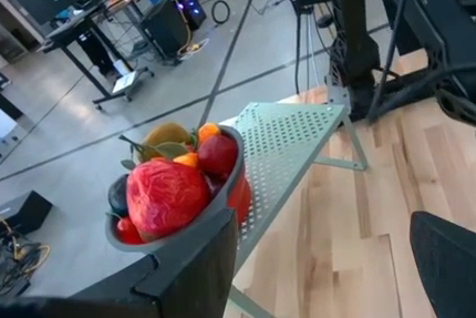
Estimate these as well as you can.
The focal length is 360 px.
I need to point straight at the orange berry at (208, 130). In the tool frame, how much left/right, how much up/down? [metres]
0.121 m to the left; 0.067 m down.
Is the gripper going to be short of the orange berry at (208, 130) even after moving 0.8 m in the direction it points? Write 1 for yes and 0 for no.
0
